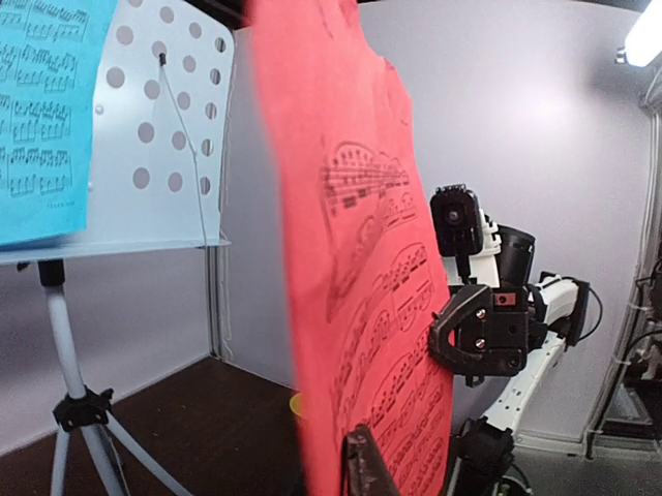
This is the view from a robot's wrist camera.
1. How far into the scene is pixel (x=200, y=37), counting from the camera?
30.8 centimeters
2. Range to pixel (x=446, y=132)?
63.1 centimeters
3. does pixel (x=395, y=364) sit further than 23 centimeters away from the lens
No
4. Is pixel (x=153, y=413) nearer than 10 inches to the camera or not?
No
